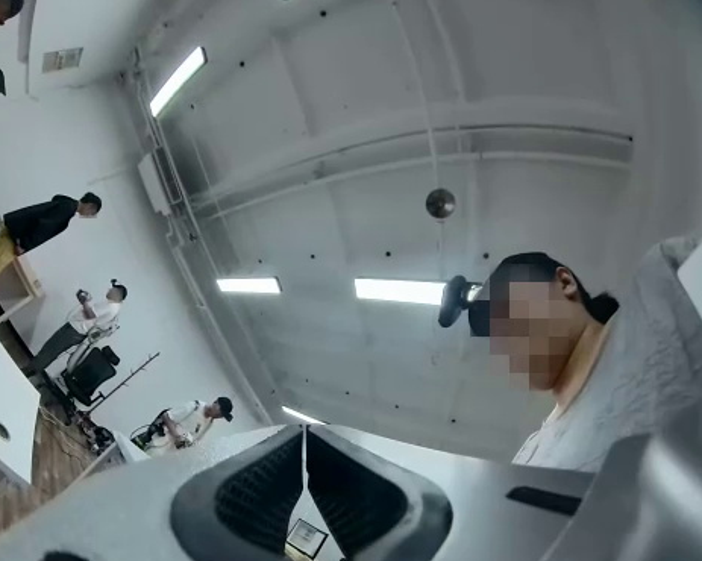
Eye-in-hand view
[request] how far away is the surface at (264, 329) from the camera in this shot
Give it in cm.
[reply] 435cm
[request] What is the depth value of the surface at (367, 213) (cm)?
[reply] 246cm
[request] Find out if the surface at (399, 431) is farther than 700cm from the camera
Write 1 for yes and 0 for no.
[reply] 0
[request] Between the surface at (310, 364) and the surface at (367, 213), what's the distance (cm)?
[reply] 319cm
